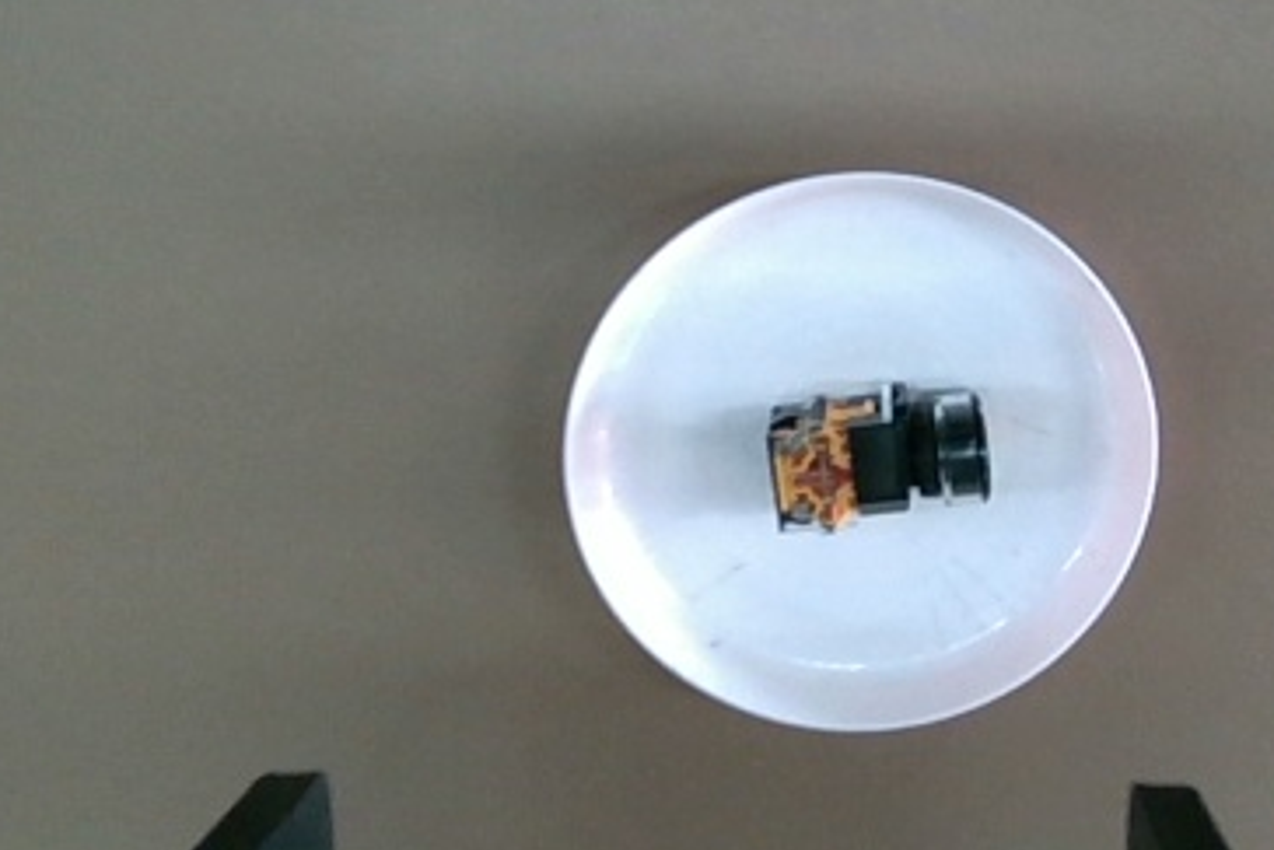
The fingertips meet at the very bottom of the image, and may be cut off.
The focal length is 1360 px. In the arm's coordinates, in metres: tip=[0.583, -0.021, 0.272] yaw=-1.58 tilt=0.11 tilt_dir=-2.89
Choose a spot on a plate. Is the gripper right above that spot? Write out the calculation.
Plate: pixel (733, 351)
Spot straight below the gripper: (762, 323)
Offset right in the image: about -0.010 m
Offset up in the image: about -0.009 m
Image right, in the arm's axes = (cos(yaw), sin(yaw)) = (cos(-1.58), sin(-1.58)) = (-0.009, -1.000)
Image up, in the arm's axes = (-sin(yaw), cos(yaw)) = (1.000, -0.009)
Move = offset right * image right + offset up * image up = -0.010 * (-0.009, -1.000) + (-0.009) * (1.000, -0.009) = (-0.009, 0.010) m
New position = tip + move = (0.583, -0.021) + (-0.009, 0.010) = (0.574, -0.011) m
Length of the move = sqrt((-0.009)^2 + 0.010^2) = 0.013 m
Lined up (within 0.02 m)? 0.013 < 0.02, so yes
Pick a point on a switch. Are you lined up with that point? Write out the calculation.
Switch: pixel (873, 452)
Spot straight below the gripper: (762, 323)
Offset right in the image: about 0.032 m
Offset up in the image: about -0.035 m
Image right, in the arm's axes = (cos(yaw), sin(yaw)) = (cos(-1.58), sin(-1.58)) = (-0.009, -1.000)
Image up, in the arm's axes = (-sin(yaw), cos(yaw)) = (1.000, -0.009)
Move = offset right * image right + offset up * image up = 0.032 * (-0.009, -1.000) + (-0.035) * (1.000, -0.009) = (-0.035, -0.032) m
New position = tip + move = (0.583, -0.021) + (-0.035, -0.032) = (0.548, -0.053) m
Length of the move = sqrt((-0.035)^2 + (-0.032)^2) = 0.047 m
Lined up (within 0.02 m)? 0.047 >= 0.02, so no
